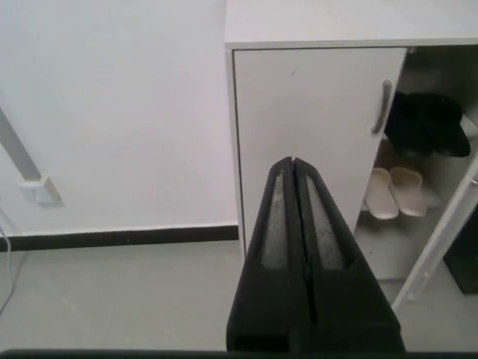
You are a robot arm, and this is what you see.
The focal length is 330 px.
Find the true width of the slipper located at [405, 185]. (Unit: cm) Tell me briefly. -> Measured across, the slipper located at [405, 185] comes to 7.7 centimetres.
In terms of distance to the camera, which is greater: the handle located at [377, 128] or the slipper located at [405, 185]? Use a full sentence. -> Of the pair the handle located at [377, 128] and the slipper located at [405, 185], the one farther out is the slipper.
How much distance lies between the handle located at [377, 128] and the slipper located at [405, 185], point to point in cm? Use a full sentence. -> The actual distance between the handle located at [377, 128] and the slipper located at [405, 185] is close to 34.5 centimetres.
